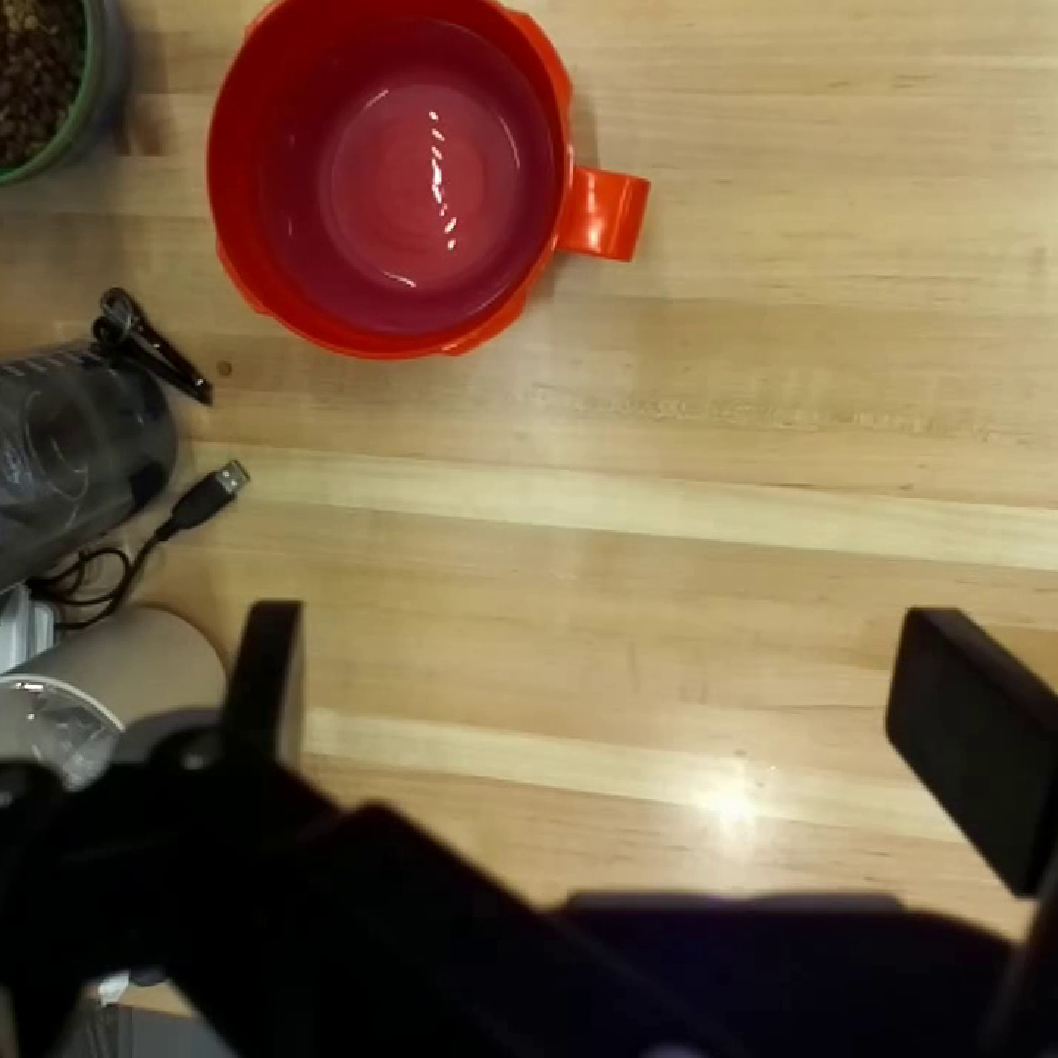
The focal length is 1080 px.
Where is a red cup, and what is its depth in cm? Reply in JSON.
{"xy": [398, 188], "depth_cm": 47.0}
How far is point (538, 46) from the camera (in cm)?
37.4
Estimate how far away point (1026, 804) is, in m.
0.13
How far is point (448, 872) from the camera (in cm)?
8.9
